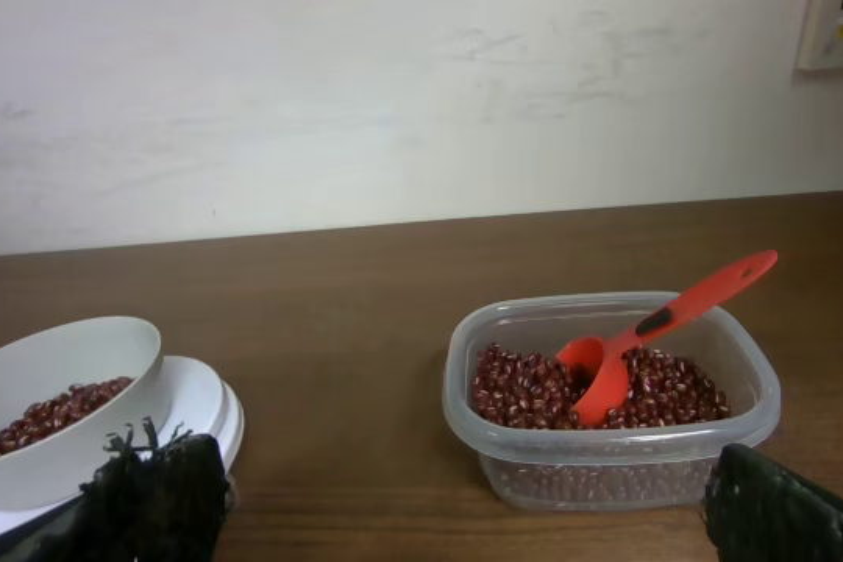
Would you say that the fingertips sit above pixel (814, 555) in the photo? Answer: yes
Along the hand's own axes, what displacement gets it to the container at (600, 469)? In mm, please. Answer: right by 59 millimeters, then down by 107 millimeters, then forward by 107 millimeters
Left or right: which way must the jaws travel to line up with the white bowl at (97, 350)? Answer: left
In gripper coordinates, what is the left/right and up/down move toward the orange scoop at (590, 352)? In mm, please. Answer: right by 69 millimeters, then down by 94 millimeters
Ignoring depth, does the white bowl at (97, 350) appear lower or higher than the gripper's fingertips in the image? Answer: higher
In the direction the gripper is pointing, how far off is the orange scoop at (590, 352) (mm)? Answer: 186 millimeters
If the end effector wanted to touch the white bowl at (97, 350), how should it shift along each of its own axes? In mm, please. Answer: left by 243 millimeters, then down by 104 millimeters, then forward by 201 millimeters
